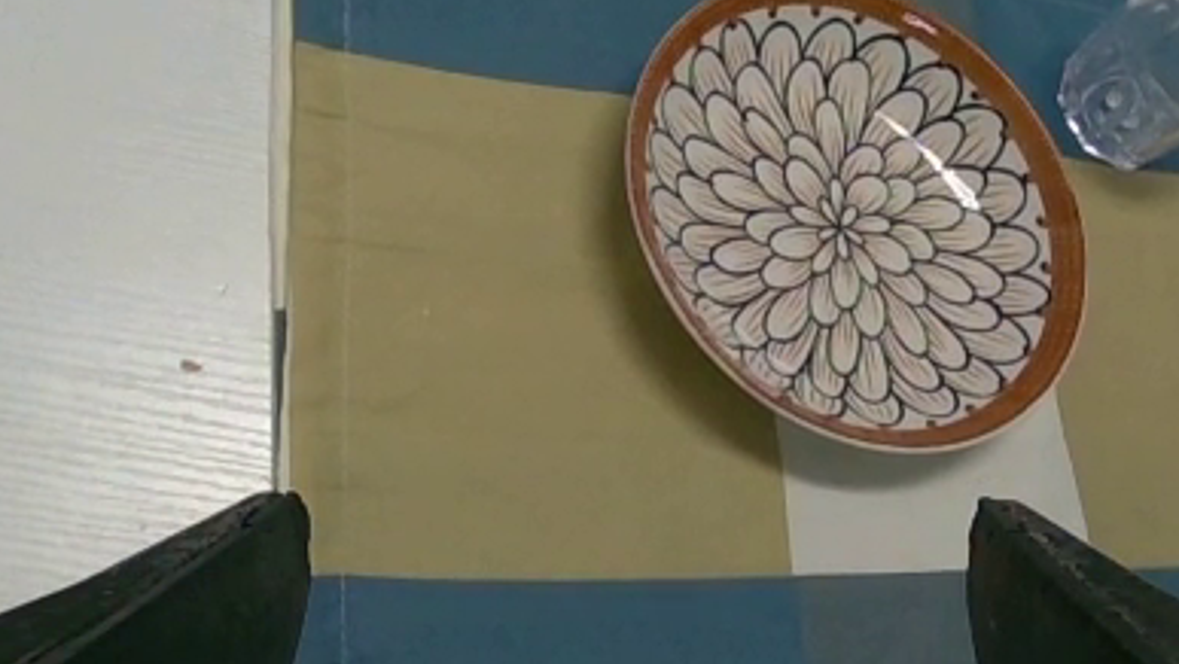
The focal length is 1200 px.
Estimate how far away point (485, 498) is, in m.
0.410
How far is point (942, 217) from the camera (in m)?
0.521
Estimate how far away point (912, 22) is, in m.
0.516
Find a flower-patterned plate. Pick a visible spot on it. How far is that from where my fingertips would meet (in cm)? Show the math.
Where the fingertips would meet: at (631, 524), depth ≈ 14.9 cm
Flower-patterned plate: at (851, 196), depth ≈ 50.5 cm
Ahead = object depth − fingertip depth = 50.5 − 14.9 = 35.6 cm
Right of the fingertips ≈ 8.0 cm
Down from the fingertips ≈ -9.8 cm
Total distance = √(ahead² + right² + down²) = √(35.6² + 8.0² + (-9.8)²) = 37.8 cm
